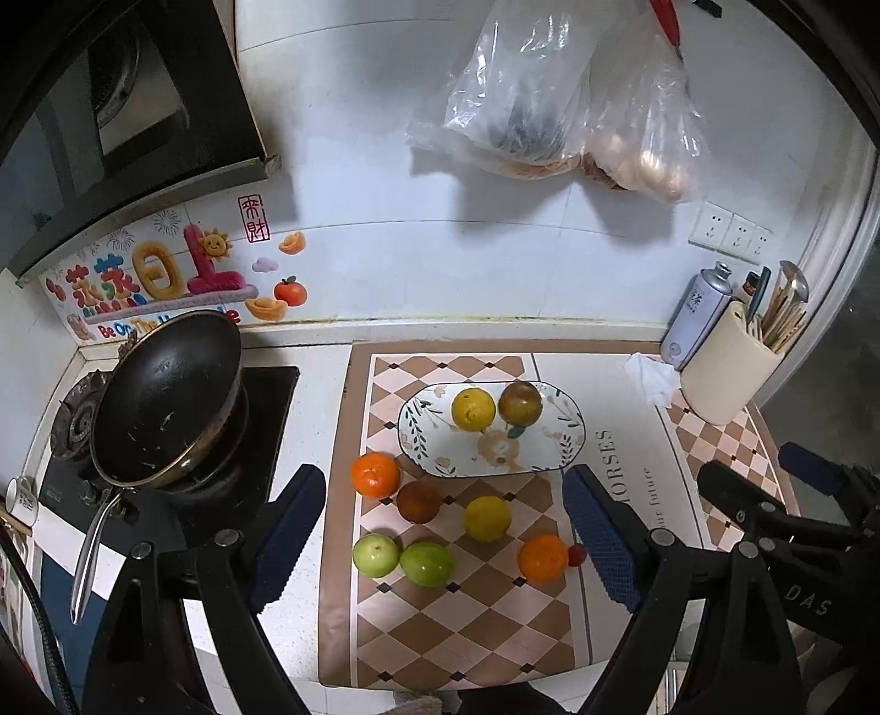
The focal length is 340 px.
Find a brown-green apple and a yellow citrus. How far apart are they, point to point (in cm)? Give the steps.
Brown-green apple: at (520, 403), depth ≈ 45.7 cm
Yellow citrus: at (473, 408), depth ≈ 44.9 cm
Gap in the image plane ≈ 6.6 cm
Depth gap = 45.7 - 44.9 = 0.8 cm
Distance = sqrt(gap in the image plane^2 + depth gap^2) = sqrt(6.6^2 + 0.8^2) = 6.6 cm
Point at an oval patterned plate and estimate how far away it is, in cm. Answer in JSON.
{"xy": [561, 446], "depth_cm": 46.5}
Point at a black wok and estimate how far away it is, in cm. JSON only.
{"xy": [165, 402], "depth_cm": 41.9}
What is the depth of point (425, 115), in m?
0.305
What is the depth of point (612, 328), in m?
0.611
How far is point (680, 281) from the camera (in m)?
0.528
